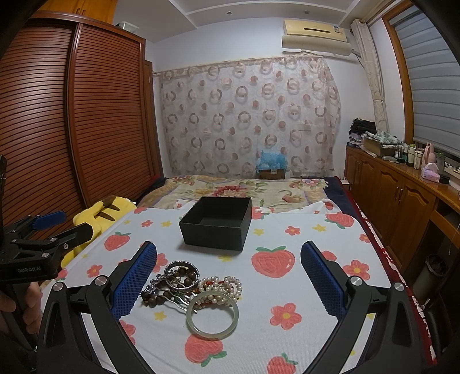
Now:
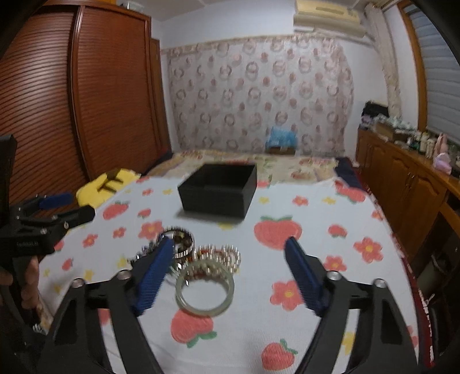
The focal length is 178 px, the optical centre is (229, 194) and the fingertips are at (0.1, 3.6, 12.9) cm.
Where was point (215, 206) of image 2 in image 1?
[215, 239]
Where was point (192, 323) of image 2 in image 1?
[204, 346]
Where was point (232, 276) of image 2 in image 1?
[235, 304]
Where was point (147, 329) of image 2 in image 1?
[162, 353]
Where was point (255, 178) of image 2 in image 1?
[250, 211]
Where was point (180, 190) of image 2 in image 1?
[181, 224]
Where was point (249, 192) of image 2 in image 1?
[245, 225]
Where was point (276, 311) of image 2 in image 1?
[276, 331]
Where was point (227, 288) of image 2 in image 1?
[232, 314]
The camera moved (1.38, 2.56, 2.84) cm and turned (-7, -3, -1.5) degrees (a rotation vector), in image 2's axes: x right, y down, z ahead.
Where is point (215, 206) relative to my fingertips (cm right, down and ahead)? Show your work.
Same point in image 1: (215, 239)
Lens distortion: too large to triangulate
Depth by eye ≈ 31.9 cm
Right of the camera = (x − centre x) × depth ÷ focal length = (215 − 229) × 31.9 ÷ 178 = -2.5 cm
Down from the camera = (y − centre y) × depth ÷ focal length = (206 − 194) × 31.9 ÷ 178 = 2.2 cm
From the fingertips = (right, down, depth) − fingertips = (-2.5, 2.2, 31.9) − (0.1, 3.6, 12.9) = (-2.6, -1.4, 19.0) cm
Would closing now pinch that exact spot? no
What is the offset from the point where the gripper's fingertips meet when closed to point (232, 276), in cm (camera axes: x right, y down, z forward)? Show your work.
Same point in image 1: (235, 304)
Lens distortion: too large to triangulate
Depth by eye ≈ 19.6 cm
Right of the camera ≈ 0.3 cm
Down from the camera ≈ 9.9 cm
From the fingertips = (right, down, depth) − fingertips = (0.3, 9.9, 19.6) − (0.1, 3.6, 12.9) = (0.2, 6.3, 6.7) cm
Would closing now pinch that exact spot? no
